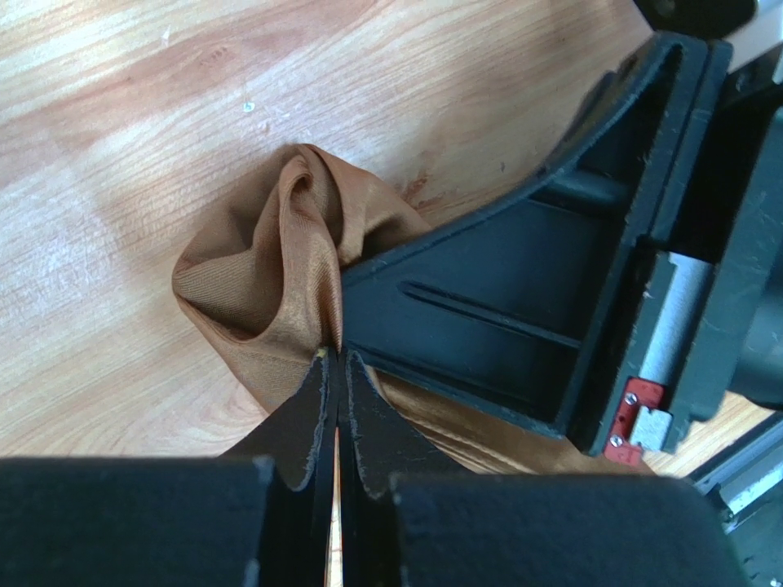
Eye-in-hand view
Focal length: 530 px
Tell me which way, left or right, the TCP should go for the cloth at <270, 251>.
Left.
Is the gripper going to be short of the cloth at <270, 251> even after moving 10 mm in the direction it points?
Yep.
